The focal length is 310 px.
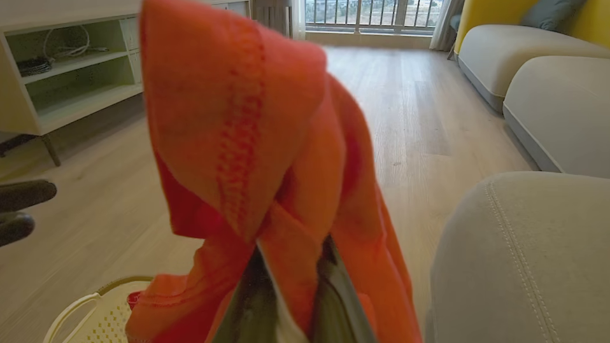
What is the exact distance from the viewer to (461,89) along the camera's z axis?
2.052 metres

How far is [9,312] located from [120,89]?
42.86 inches

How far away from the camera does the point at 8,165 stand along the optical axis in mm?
1205

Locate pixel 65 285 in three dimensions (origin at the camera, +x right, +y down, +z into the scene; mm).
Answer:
(-568, 272, 715)

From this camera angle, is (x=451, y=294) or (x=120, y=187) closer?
(x=451, y=294)

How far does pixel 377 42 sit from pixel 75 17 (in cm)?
304.3

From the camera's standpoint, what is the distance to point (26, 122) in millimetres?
1062

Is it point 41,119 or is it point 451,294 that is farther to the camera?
point 41,119

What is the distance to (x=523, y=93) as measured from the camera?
1302mm

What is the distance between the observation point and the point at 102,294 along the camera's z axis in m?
0.505

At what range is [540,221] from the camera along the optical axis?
37.7 centimetres

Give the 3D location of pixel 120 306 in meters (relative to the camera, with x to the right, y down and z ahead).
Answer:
(-0.318, 0.232, 0.525)

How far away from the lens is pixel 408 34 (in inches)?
139.88

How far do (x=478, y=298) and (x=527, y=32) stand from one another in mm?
2052

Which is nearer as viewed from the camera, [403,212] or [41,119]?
[403,212]

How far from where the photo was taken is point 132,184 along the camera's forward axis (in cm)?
108.2

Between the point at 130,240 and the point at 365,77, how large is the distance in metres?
1.935
